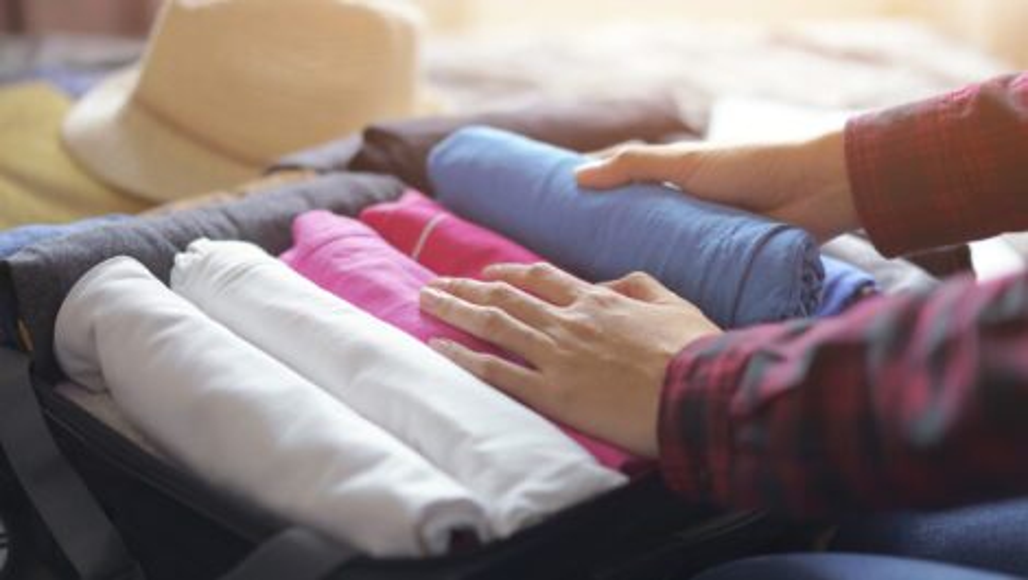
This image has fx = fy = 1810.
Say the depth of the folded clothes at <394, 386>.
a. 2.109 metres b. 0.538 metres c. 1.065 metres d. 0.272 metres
c.
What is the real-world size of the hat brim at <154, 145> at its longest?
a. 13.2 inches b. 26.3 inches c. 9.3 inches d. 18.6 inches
a.
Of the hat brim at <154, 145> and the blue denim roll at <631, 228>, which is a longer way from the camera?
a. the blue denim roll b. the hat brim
b.
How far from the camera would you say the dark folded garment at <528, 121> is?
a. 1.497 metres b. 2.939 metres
a.
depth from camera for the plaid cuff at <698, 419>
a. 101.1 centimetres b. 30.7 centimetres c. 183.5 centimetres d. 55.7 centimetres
a.
